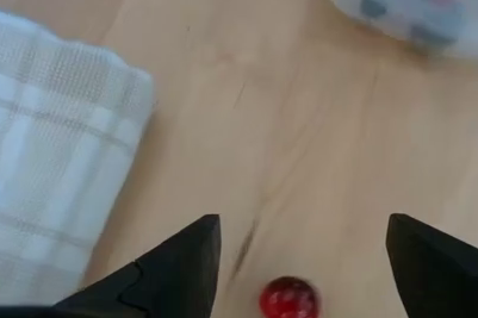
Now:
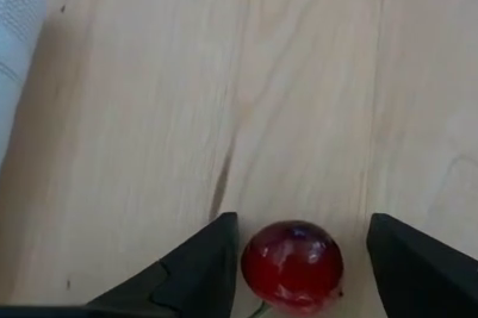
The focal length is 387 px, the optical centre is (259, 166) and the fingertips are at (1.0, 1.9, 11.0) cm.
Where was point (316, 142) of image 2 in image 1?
[309, 230]
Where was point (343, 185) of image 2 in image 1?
[325, 259]
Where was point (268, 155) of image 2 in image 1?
[278, 233]
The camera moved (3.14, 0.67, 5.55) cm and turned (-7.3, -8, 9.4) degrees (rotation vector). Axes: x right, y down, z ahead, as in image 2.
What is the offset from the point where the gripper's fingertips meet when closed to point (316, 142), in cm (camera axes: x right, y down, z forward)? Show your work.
Match in image 1: (309, 230)
Lens distortion: small
Without the rotation = (309, 230) rotated by (7.3, 8, -9.4) degrees = (370, 168)
Shift in x = 370 - 316 = 54 px
Pixels from centre = 370 - 259 = 111 px
Depth = (focal length * move right - pixels from centre * move ahead) / shift = (387 * 3.14 - 111 * 5.55) / 54 = (1215.18 - 616.05) / 54 = 599.13 / 54 = 11.1 cm
Right of the camera = (x - centre x) * depth / focal length = (316 - 259) * 11.1 / 387 = 1.6 cm
Down from the camera = (y - centre y) * depth / focal length = (142 - 166) * 11.1 / 387 = -0.7 cm
From the fingertips = (right, down, depth) - fingertips = (1.6, -0.7, 11.1) - (1.0, 1.9, 11.0) = (0.6, -2.6, 0.1) cm
Is that point where the fingertips would close? no
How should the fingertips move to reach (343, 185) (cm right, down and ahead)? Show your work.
Match in image 1: (325, 259)
Lens distortion: small
Without the rotation = (325, 259) rotated by (7.3, 8, -9.4) degrees = (391, 194)
Shift in x = 391 - 343 = 48 px
Pixels from centre = 391 - 259 = 132 px
Depth = (focal length * move right - pixels from centre * move ahead) / shift = (387 * 3.14 - 132 * 5.55) / 48 = (1215.18 - 732.6) / 48 = 482.58 / 48 = 10.1 cm
Right of the camera = (x - centre x) * depth / focal length = (343 - 259) * 10.1 / 387 = 2.2 cm
Down from the camera = (y - centre y) * depth / focal length = (185 - 166) * 10.1 / 387 = 0.5 cm
From the fingertips = (right, down, depth) - fingertips = (2.2, 0.5, 10.1) - (1.0, 1.9, 11.0) = (1.2, -1.4, -0.9) cm
Is that point where the fingertips would close? maybe
